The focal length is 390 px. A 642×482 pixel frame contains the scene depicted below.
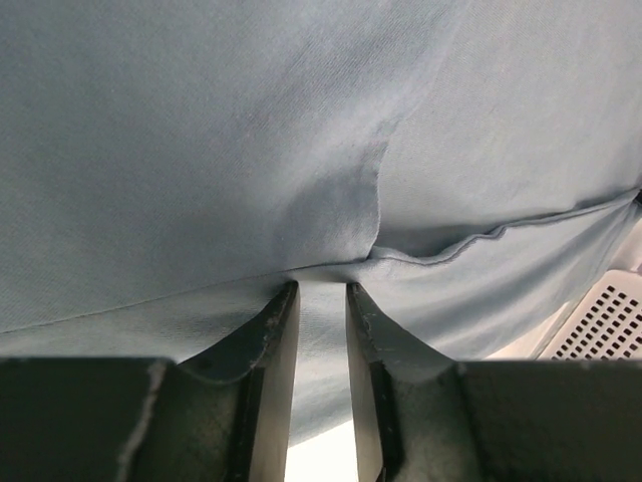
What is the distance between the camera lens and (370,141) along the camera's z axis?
0.424 feet

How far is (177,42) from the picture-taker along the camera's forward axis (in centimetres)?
8.2

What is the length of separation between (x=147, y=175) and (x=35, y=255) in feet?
0.101

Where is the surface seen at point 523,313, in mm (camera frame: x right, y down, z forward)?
(159, 55, 311)

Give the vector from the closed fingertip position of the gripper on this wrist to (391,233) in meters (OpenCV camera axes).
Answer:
(0.030, -0.022, 0.017)

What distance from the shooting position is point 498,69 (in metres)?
0.149

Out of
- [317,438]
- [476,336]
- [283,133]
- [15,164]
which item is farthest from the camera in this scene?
[476,336]

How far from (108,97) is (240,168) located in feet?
0.115

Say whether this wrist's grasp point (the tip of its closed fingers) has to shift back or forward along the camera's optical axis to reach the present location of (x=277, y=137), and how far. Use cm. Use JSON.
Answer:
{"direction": "back", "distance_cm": 4.2}

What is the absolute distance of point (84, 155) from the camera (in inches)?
3.30

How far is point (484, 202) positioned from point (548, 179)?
0.210 feet

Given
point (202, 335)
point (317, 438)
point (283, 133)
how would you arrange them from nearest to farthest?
point (283, 133) < point (202, 335) < point (317, 438)

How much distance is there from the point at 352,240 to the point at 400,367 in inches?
2.89

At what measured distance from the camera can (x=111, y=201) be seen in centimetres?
9.2

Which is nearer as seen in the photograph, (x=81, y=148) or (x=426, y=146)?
(x=81, y=148)

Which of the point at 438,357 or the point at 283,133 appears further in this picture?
the point at 283,133

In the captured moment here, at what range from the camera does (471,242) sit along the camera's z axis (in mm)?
202

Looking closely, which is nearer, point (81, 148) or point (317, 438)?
point (81, 148)

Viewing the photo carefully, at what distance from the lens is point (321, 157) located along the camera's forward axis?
12.0 cm

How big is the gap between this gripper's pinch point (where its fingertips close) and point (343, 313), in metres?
0.026

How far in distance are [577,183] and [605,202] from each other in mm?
76

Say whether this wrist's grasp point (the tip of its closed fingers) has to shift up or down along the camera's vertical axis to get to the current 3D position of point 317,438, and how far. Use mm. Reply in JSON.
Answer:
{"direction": "down", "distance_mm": 94}

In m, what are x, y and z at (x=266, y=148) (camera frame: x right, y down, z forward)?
(-0.016, -0.026, 0.107)

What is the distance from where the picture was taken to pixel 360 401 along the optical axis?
10.1 centimetres

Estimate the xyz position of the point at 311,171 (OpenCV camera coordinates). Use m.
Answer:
(-0.004, -0.023, 0.121)

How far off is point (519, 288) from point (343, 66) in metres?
0.239

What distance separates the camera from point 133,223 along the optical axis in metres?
0.098
